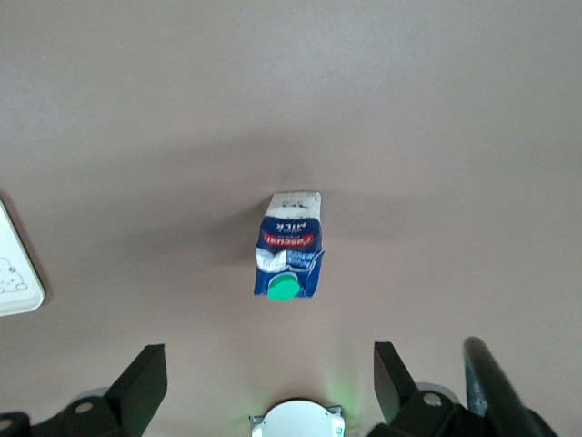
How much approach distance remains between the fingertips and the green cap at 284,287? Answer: 21.3 centimetres
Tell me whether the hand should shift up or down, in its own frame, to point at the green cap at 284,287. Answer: down
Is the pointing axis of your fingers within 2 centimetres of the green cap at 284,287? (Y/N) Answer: N
